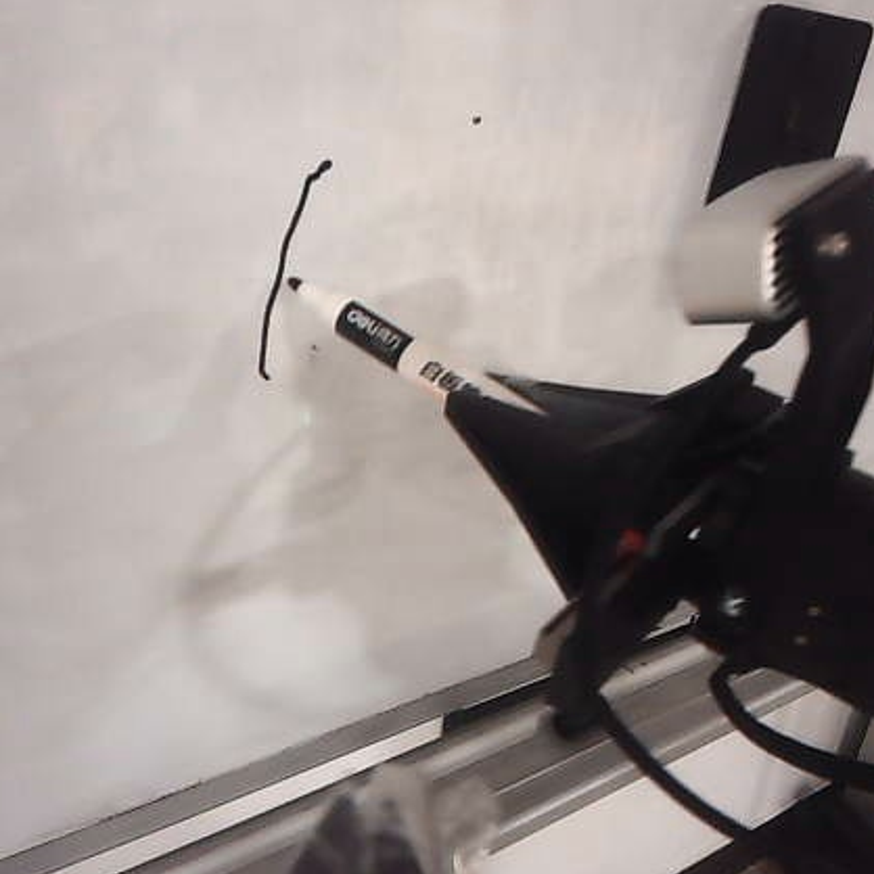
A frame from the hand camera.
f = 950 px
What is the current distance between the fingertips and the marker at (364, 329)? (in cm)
23.5
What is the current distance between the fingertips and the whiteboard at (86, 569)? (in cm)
28.2
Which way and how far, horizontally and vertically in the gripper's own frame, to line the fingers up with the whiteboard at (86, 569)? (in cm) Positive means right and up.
-12.6, -12.8
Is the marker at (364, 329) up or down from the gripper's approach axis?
down
